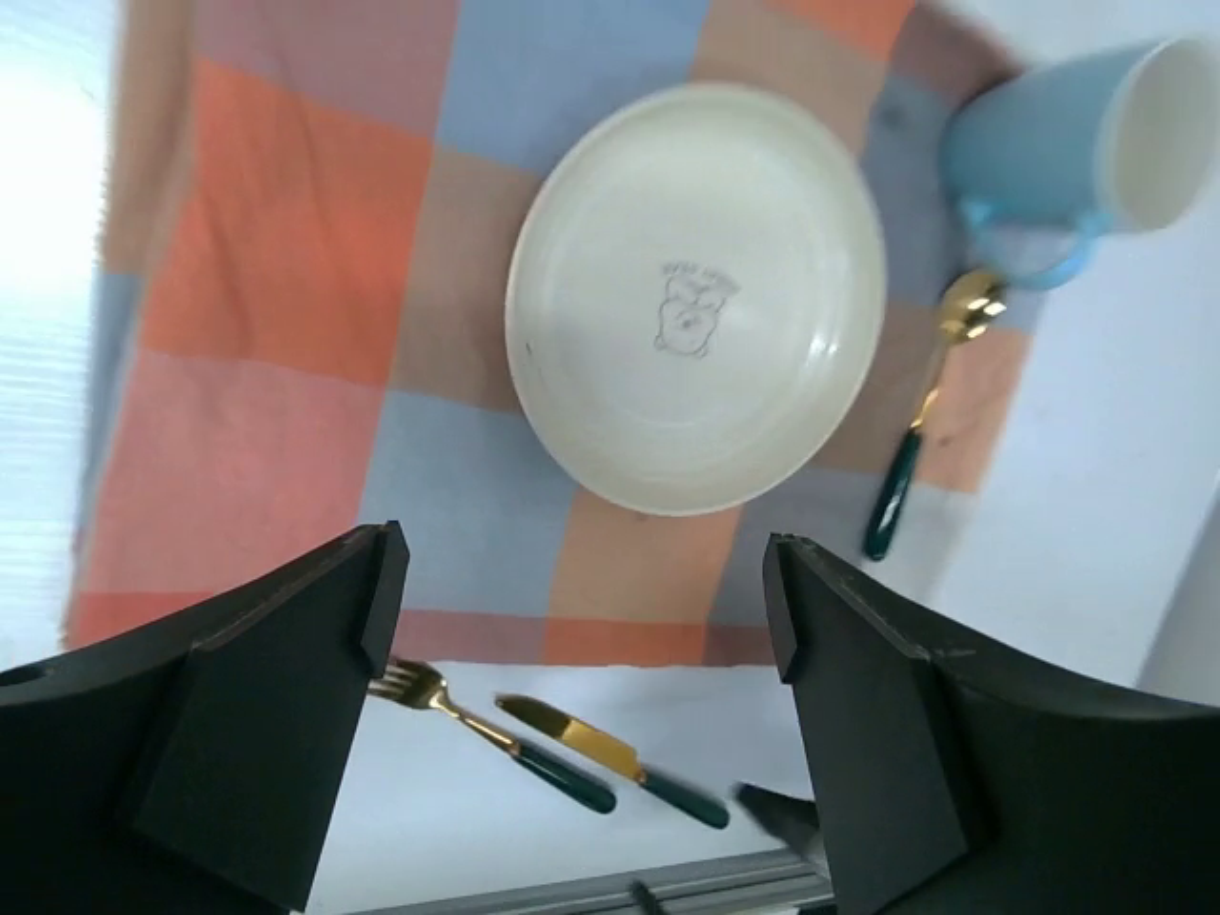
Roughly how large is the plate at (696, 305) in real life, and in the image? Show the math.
True size ≈ 20.4 cm
Edge pixels: (694, 84), (694, 513)
Size in pixels = 513 - 84 = 429 px
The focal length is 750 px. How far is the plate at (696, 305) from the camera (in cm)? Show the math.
Distance = focal length × true size / size in pixels = 750 × 20.4 / 429 = 35.7 cm
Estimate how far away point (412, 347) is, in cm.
32.6
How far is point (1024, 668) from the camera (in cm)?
8.2
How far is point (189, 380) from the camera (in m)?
0.291
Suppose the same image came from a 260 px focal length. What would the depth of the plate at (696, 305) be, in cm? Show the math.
Distance = focal length × true size / size in pixels = 260 × 20.4 / 429 = 12.4 cm
